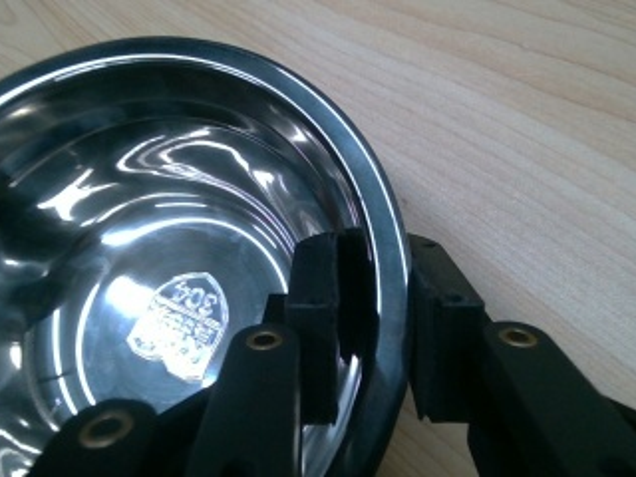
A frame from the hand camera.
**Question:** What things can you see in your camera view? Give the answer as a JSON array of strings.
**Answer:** ["metal bowl", "black gripper fingers", "wood-grain surface"]

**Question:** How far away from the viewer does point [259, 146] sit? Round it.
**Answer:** 0.11 metres.

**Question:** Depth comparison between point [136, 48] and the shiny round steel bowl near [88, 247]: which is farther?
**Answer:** The shiny round steel bowl near [88, 247].

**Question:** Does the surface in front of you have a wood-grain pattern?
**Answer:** Yes, the surface has a light wood-grain pattern.

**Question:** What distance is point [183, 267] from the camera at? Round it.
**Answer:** 0.13 metres.

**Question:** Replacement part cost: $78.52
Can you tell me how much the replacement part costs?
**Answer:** The replacement part costs $78.52.

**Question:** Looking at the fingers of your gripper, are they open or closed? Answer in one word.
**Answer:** Closed

